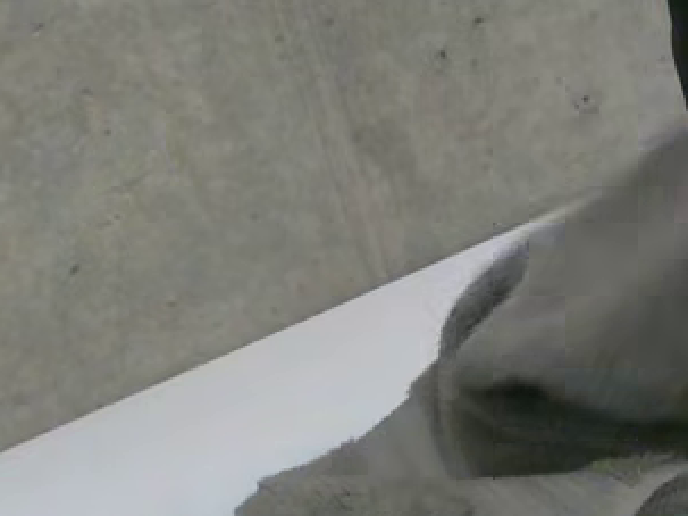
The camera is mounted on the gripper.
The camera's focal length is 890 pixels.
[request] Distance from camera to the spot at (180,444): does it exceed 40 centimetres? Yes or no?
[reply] yes
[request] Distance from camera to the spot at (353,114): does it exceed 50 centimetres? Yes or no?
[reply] yes
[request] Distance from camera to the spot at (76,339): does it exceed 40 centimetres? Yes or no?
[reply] yes
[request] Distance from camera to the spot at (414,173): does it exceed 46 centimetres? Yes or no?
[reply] yes
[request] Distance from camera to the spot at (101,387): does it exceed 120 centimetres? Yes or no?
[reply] no
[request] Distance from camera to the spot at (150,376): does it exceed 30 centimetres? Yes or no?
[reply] yes
